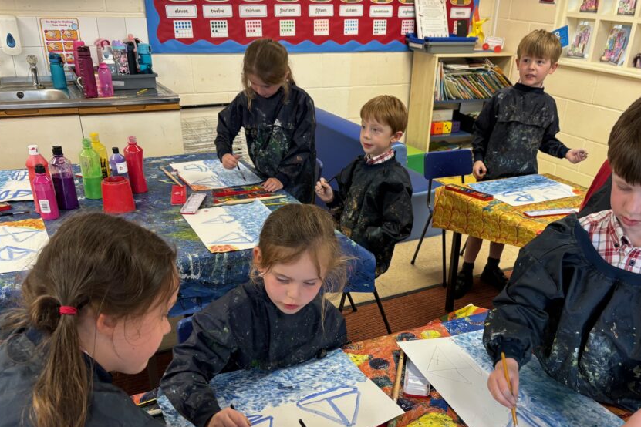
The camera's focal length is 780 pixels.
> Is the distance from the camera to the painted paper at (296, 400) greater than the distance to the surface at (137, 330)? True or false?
true
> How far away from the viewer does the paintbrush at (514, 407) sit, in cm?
roughly 125.4 centimeters
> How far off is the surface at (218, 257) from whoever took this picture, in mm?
roughly 1820 millimeters
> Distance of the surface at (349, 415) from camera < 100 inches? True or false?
true
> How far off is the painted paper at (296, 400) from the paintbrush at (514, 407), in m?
roughly 0.358 meters
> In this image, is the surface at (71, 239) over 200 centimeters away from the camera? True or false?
false
